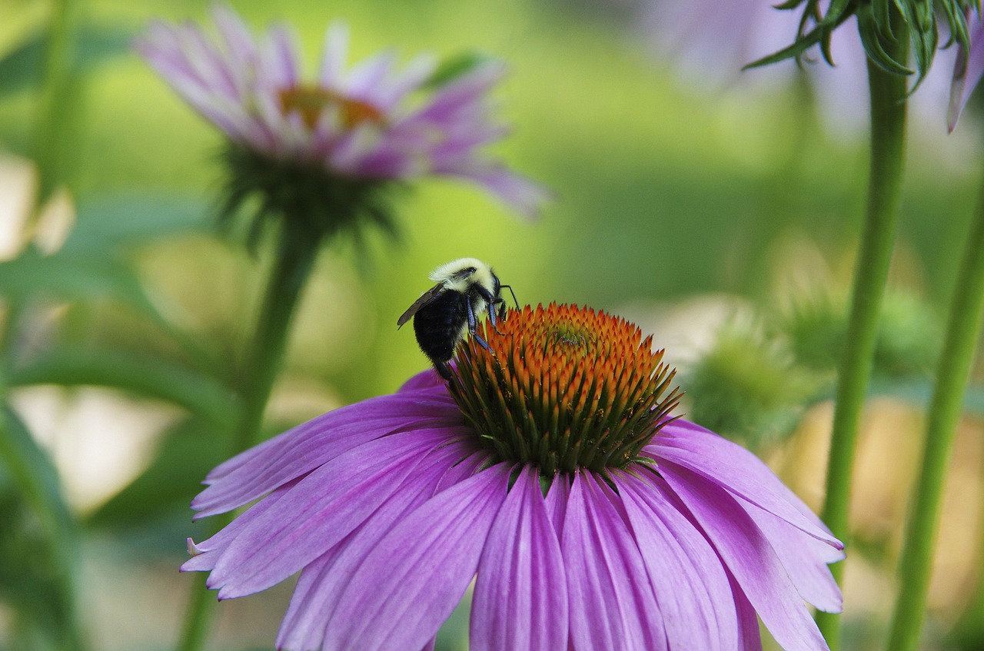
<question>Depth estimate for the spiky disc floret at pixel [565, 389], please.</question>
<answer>19.5 centimetres.</answer>
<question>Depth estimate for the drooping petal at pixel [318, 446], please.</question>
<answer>19.1 centimetres.</answer>
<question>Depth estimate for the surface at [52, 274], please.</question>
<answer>22.9 centimetres.</answer>
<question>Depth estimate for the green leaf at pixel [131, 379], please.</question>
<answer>26.5 centimetres.</answer>
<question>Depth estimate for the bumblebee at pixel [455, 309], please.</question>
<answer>21.4 centimetres.</answer>
